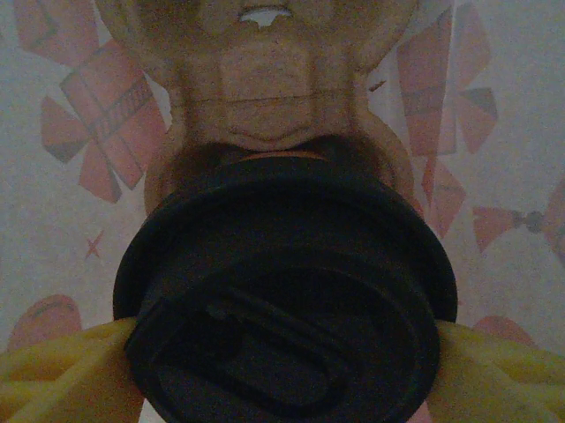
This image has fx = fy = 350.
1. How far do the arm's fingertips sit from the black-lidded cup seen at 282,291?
1.3in in a straight line.
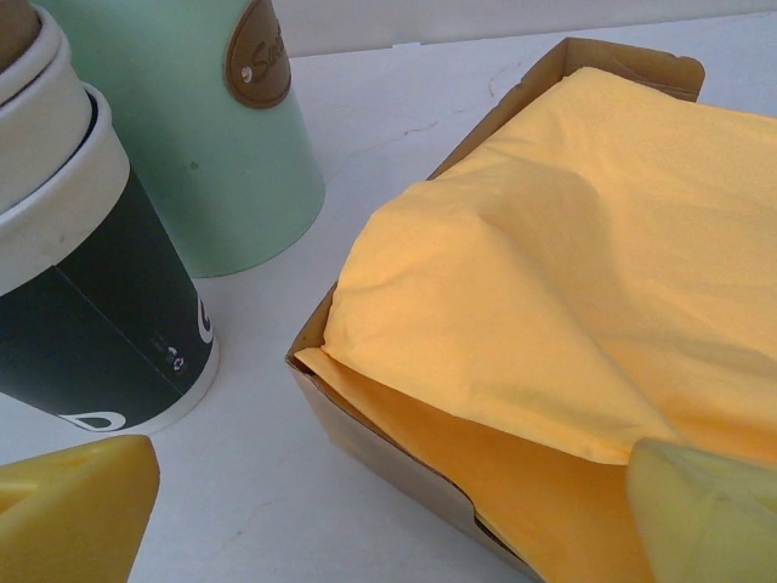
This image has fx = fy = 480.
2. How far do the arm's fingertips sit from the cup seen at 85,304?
4.0in in a straight line.
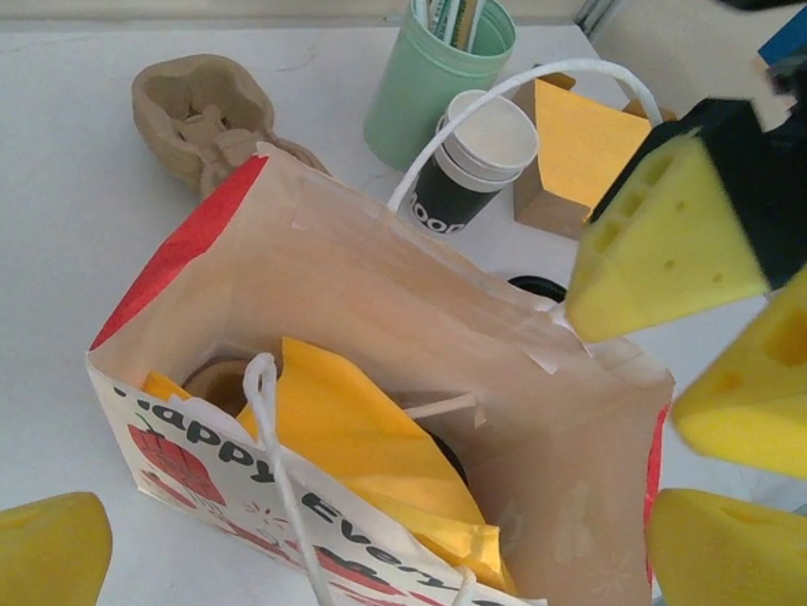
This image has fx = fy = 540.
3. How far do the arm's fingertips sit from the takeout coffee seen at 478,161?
15.9in in a straight line.
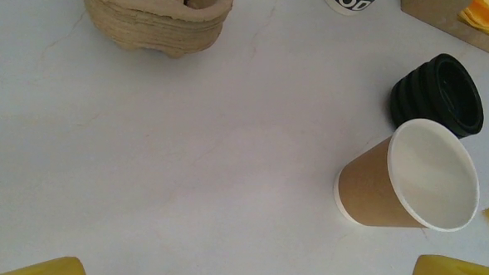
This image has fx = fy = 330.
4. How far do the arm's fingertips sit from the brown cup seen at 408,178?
10.4in in a straight line.
